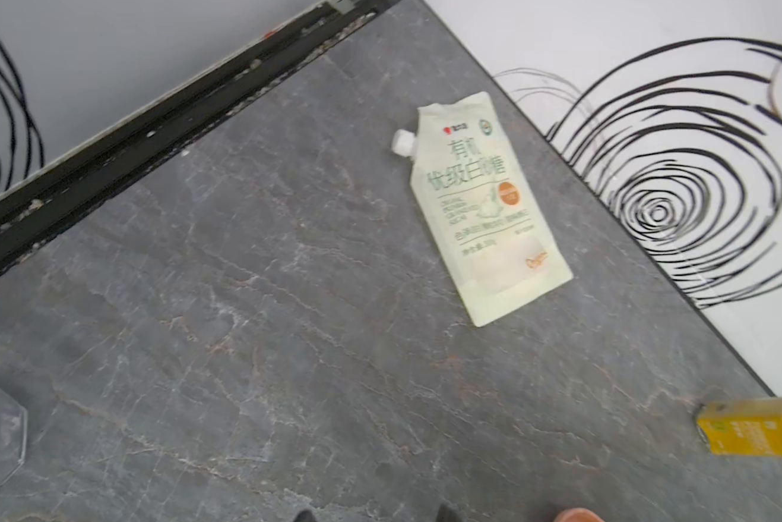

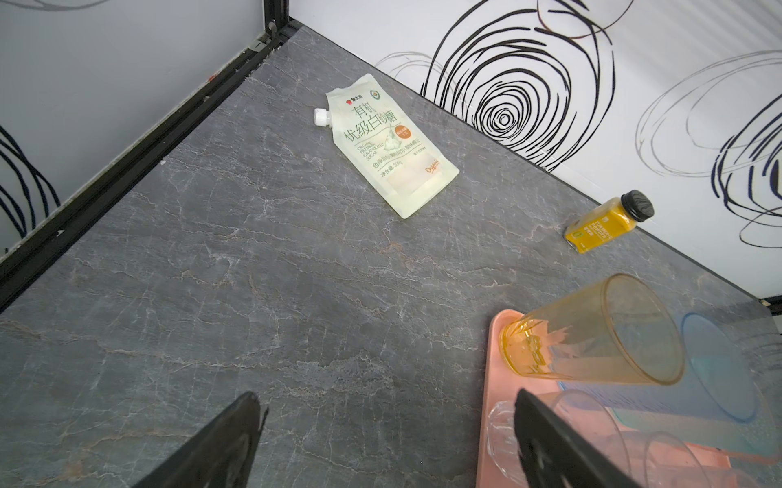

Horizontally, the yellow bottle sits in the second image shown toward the right.
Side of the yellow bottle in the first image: right.
